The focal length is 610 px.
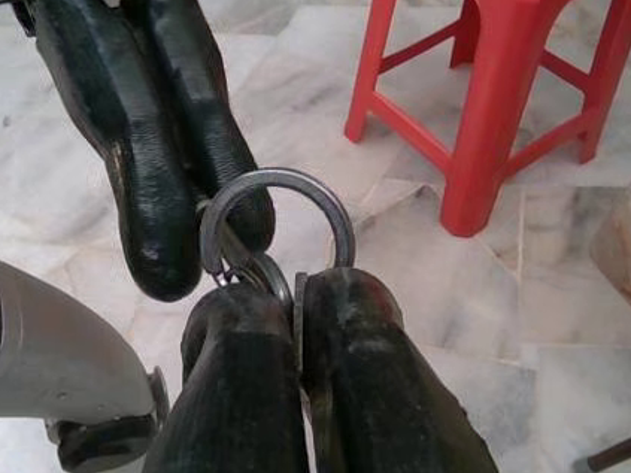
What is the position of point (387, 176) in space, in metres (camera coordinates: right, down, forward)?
(0.129, -0.110, 1.129)

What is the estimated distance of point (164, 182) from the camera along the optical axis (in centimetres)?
11.9

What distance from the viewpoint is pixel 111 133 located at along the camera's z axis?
0.122 meters

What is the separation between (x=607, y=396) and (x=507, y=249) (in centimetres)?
27.4

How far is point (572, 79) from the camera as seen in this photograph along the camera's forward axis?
43.73 inches

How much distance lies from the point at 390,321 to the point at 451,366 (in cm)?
86.4

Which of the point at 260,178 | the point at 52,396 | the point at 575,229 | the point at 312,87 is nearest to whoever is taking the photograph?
the point at 260,178

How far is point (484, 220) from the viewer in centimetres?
103.0

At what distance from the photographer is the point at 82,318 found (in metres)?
0.379

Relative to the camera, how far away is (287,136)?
1198 mm

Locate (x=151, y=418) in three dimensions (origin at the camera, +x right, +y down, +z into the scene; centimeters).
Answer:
(-12.9, 14.2, 45.5)

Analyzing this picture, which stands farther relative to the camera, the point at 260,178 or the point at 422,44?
the point at 422,44

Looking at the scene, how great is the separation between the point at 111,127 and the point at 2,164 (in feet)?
4.010

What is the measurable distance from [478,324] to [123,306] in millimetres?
572

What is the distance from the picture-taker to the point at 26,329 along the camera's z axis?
0.328 meters

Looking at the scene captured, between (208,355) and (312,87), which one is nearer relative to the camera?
(208,355)

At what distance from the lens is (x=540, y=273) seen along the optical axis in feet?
3.269

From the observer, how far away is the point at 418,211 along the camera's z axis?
1.080 metres

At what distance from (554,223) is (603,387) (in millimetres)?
296

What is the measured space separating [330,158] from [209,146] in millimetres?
1037

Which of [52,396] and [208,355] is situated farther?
[52,396]

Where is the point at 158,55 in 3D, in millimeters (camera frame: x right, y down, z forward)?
(-36, -41, 136)

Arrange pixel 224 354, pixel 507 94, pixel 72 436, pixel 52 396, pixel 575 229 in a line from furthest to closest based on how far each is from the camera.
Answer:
pixel 575 229, pixel 507 94, pixel 72 436, pixel 52 396, pixel 224 354
